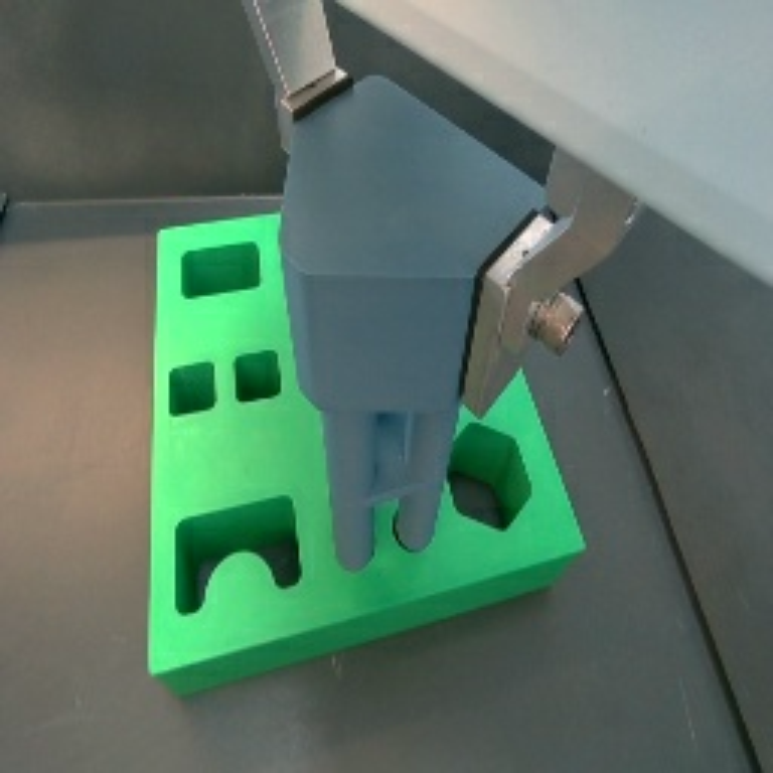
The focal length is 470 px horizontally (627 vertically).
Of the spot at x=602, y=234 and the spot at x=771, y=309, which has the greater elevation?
The spot at x=602, y=234
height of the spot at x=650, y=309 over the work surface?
About 3.6 cm
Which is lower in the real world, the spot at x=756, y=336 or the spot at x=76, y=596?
The spot at x=76, y=596
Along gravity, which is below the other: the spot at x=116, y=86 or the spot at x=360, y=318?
The spot at x=116, y=86
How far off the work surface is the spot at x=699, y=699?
About 0.0 cm
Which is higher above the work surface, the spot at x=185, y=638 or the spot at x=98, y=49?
The spot at x=98, y=49
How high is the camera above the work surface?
About 29.2 cm
